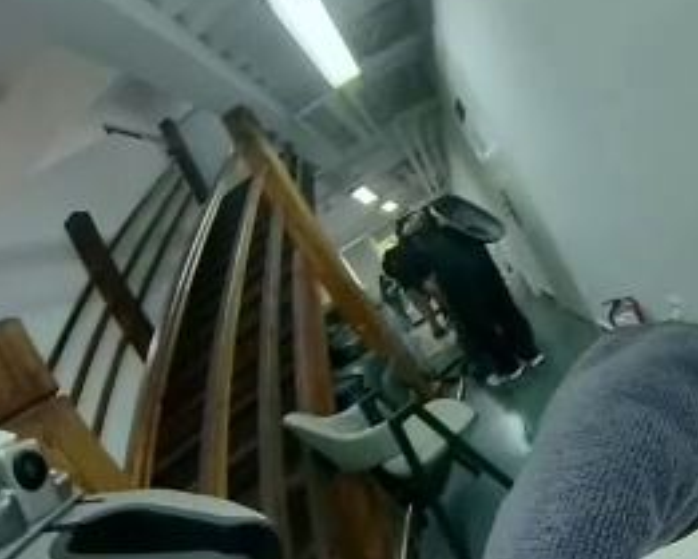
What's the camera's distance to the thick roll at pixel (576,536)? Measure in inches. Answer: 2.2 in
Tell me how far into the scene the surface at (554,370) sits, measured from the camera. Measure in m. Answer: 2.221 m
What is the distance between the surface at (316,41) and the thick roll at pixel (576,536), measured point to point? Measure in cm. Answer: 253.9 cm
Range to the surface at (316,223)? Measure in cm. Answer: 273.2 cm
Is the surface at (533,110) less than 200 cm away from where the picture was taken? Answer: Yes
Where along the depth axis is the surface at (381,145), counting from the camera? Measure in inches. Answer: 163.6 in
